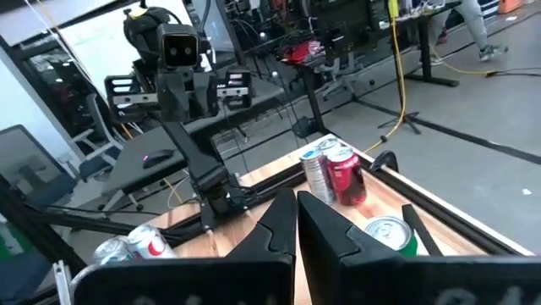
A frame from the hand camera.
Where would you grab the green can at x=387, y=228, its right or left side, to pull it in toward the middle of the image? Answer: left
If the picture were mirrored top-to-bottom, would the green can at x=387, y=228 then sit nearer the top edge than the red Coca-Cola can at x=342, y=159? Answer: yes
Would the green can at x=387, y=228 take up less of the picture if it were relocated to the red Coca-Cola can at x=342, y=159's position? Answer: yes
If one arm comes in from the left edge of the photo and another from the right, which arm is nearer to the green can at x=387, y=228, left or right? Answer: right
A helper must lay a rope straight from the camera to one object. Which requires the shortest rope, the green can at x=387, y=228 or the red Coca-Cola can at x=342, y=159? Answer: the green can
